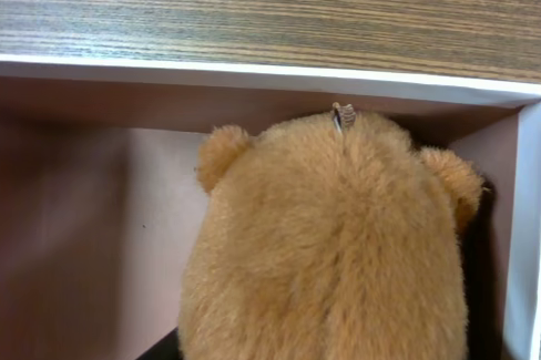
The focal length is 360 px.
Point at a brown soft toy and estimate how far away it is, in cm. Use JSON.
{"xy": [324, 312], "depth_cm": 6.4}
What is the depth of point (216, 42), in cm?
16.9
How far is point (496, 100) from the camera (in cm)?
7.6
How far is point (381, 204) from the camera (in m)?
0.073
